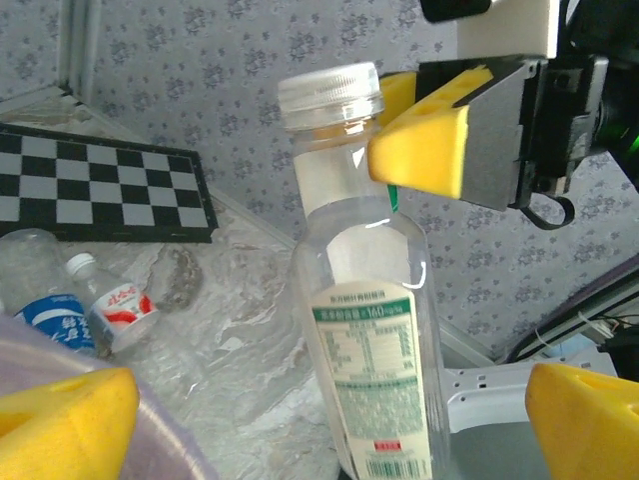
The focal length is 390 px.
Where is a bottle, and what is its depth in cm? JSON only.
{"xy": [360, 262], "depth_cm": 15.6}
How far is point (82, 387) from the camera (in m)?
0.079
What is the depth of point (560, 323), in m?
0.723
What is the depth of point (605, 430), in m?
0.068
